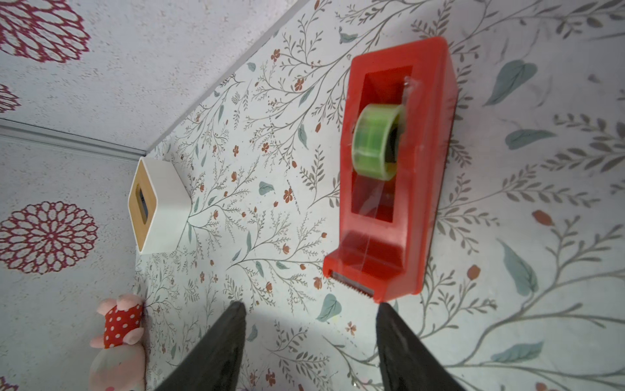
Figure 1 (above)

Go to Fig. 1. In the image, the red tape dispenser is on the right.
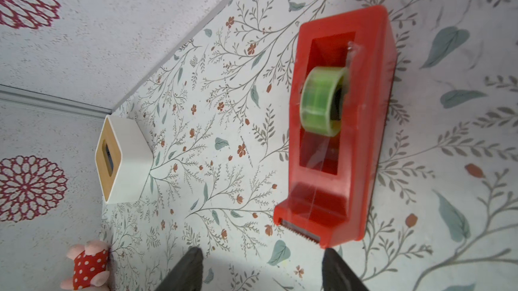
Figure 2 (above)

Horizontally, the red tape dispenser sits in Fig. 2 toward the right.
